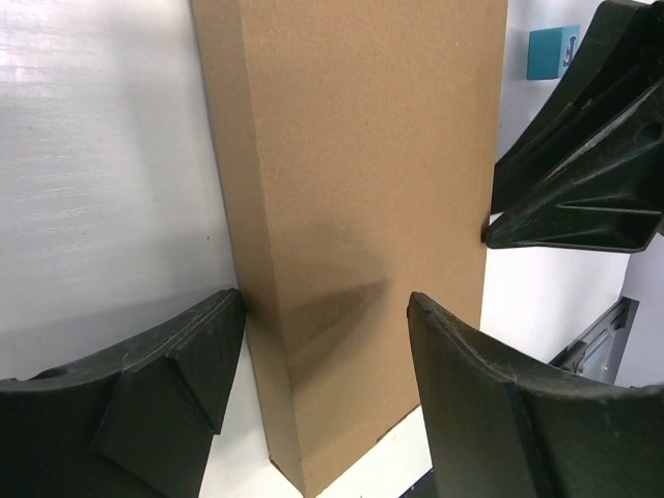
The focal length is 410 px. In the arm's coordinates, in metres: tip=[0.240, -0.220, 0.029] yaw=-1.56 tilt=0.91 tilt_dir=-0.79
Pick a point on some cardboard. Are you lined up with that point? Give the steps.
Cardboard: pixel (354, 109)
Going straight down, the gripper lands at: (324, 297)
Offset right in the image ≈ 0.005 m
Offset up in the image ≈ 0.066 m
Image right, in the arm's axes = (cos(yaw), sin(yaw)) = (cos(-1.56), sin(-1.56)) = (0.011, -1.000)
Image up, in the arm's axes = (-sin(yaw), cos(yaw)) = (1.000, 0.011)
Move = offset right × image right + offset up × image up = 0.005 × (0.011, -1.000) + 0.066 × (1.000, 0.011) = (0.066, -0.004) m
Target = tip + move = (0.240, -0.220) + (0.066, -0.004) = (0.306, -0.224) m
Distance to move = √(0.066² + (-0.004)²) = 0.066 m
Lined up (within 0.02 m)? 0.066 ≥ 0.02, so no
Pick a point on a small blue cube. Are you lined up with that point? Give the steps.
Small blue cube: pixel (552, 49)
Going straight down, the gripper lands at: (324, 297)
Offset right in the image ≈ 0.194 m
Offset up in the image ≈ 0.106 m
Image right, in the arm's axes = (cos(yaw), sin(yaw)) = (cos(-1.56), sin(-1.56)) = (0.011, -1.000)
Image up, in the arm's axes = (-sin(yaw), cos(yaw)) = (1.000, 0.011)
Move = offset right × image right + offset up × image up = 0.194 × (0.011, -1.000) + 0.106 × (1.000, 0.011) = (0.108, -0.193) m
Target = tip + move = (0.240, -0.220) + (0.108, -0.193) = (0.348, -0.413) m
Distance to move = √(0.108² + (-0.193)²) = 0.221 m
Lined up (within 0.02 m)? 0.221 ≥ 0.02, so no
